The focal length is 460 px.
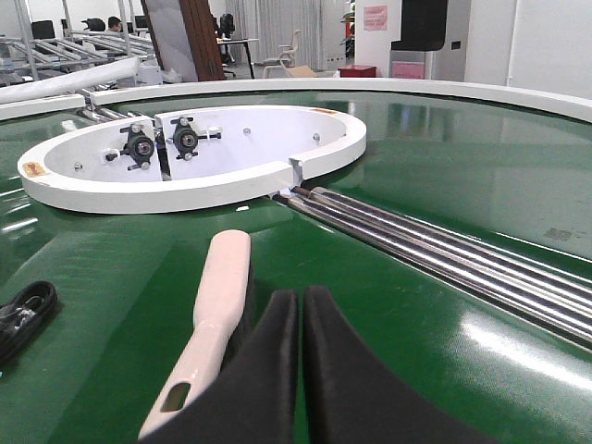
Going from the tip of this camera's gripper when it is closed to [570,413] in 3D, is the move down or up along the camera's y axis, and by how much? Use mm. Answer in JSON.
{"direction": "down", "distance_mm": 105}

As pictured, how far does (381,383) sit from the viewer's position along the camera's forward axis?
7.4cm

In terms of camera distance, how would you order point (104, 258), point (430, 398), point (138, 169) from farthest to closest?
point (138, 169) > point (104, 258) > point (430, 398)

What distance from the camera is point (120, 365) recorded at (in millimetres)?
364

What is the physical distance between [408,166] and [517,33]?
3028 millimetres

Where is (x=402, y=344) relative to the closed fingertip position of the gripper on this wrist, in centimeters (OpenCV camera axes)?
(8.4, 8.1, 25.1)

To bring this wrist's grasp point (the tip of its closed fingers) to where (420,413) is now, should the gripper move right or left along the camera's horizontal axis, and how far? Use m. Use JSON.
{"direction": "right", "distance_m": 0.017}

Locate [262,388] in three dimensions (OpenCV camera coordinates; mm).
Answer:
(-6, 29, 72)

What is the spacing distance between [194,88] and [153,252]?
1224 millimetres

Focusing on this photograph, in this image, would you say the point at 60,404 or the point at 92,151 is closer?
the point at 60,404

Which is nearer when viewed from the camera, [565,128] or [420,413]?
[420,413]

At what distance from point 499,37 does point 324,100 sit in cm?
249.1

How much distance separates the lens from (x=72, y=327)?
1.355 feet

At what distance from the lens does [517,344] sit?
14.29 inches

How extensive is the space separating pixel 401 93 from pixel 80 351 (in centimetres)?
132.3

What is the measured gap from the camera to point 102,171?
3.233 feet

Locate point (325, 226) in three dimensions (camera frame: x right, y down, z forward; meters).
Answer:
(0.035, 0.025, 0.587)

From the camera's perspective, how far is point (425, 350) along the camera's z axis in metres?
0.363

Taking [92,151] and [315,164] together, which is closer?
[315,164]

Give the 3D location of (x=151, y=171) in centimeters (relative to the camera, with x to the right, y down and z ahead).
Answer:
(-35.1, -8.4, 109.6)

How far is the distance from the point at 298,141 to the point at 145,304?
737 millimetres

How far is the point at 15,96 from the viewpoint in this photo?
5.610 ft

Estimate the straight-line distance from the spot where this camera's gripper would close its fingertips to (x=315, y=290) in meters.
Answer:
0.011

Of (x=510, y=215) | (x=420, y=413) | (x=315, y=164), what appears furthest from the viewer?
(x=315, y=164)

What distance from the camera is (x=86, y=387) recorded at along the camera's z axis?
34.5 cm

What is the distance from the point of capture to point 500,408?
1.010ft
